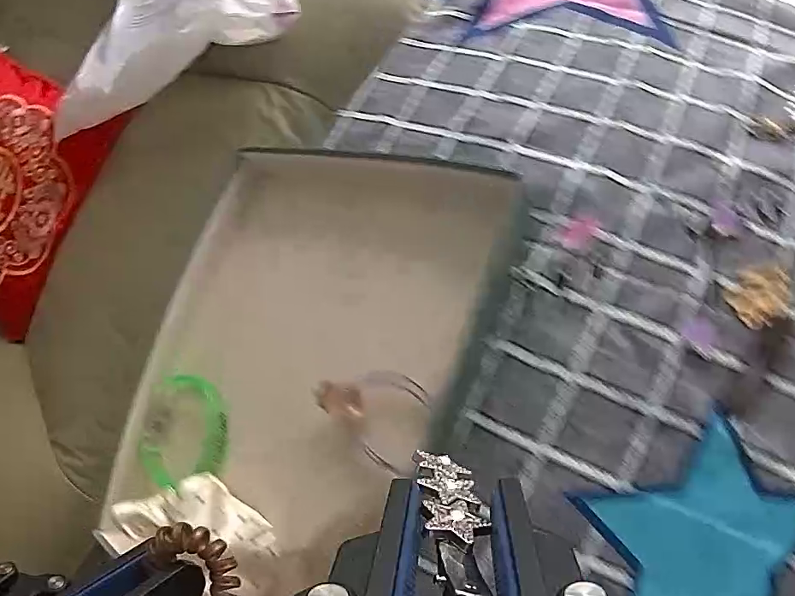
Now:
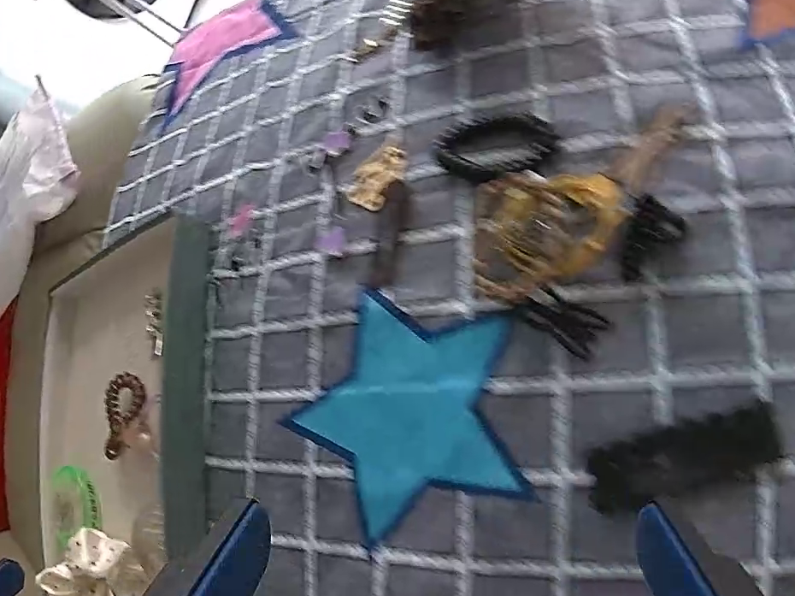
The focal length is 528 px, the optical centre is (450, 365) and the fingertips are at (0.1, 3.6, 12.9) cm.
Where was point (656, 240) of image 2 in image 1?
out of view
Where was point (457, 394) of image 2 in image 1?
[765, 557]
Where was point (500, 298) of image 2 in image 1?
out of view
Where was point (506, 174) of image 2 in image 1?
out of view
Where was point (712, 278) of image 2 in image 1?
out of view
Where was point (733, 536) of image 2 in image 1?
out of view
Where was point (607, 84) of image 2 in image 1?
out of view
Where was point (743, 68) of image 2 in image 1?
out of view
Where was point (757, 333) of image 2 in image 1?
out of view
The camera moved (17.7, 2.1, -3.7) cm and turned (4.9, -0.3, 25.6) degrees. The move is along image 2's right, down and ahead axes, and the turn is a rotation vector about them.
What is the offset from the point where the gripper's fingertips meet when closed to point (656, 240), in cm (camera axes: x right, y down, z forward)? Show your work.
Same point in image 1: out of view, so can't triangulate
Estimated depth ≈ 20.4 cm
Right of the camera ≈ 8.6 cm
Down from the camera ≈ -5.2 cm
Offset = (right, down, depth) - fingertips = (8.6, -5.2, 20.4) - (0.1, 3.6, 12.9) = (8.5, -8.8, 7.5) cm
Between the fingers? no
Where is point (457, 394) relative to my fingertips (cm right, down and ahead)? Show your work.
Same point in image 1: (765, 557)
Lens distortion: too large to triangulate
Estimated depth ≈ 24.1 cm
Right of the camera = (x - centre x) · depth / focal length = (457 - 450) · 24.1 / 528 = 0.3 cm
Down from the camera = (y - centre y) · depth / focal length = (394 - 365) · 24.1 / 528 = 1.3 cm
Offset = (right, down, depth) - fingertips = (0.3, 1.3, 24.1) - (0.1, 3.6, 12.9) = (0.2, -2.3, 11.2) cm
Between the fingers? no
